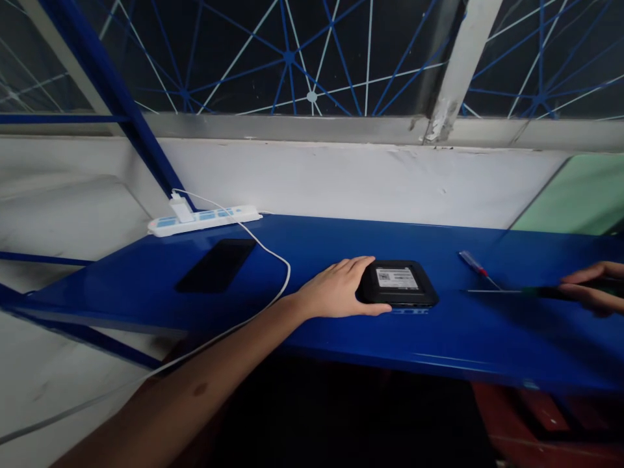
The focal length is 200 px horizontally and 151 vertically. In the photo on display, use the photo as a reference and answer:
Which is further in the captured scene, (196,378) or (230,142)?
(230,142)

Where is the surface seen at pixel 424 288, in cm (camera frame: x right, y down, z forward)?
(16.8, 10.7, 28.6)

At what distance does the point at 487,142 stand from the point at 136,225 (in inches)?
40.19

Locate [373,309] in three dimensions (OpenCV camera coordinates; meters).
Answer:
(0.086, 0.137, 0.275)

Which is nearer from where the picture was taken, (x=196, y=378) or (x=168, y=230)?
(x=196, y=378)

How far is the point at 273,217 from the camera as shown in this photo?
591 mm

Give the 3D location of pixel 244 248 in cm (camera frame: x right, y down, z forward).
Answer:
(-13.7, 4.1, 44.7)

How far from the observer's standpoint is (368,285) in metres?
0.303

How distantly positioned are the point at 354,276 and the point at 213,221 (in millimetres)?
404

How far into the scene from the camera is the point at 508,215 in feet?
1.496

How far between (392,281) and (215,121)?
63.0 cm

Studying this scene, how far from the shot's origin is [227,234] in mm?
581

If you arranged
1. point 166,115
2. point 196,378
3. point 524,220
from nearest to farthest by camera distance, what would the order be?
1. point 196,378
2. point 524,220
3. point 166,115

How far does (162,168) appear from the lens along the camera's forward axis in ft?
1.813

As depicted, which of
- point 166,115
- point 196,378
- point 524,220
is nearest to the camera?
point 196,378

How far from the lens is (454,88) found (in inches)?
14.17

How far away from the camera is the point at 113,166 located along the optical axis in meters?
0.630

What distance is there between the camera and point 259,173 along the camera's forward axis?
52.8 cm

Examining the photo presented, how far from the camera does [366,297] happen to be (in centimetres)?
28.8

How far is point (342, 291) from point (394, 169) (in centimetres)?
36.1

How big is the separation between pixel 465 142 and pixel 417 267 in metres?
0.408

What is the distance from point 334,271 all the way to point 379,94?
488mm

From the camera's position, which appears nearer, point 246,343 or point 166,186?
point 246,343
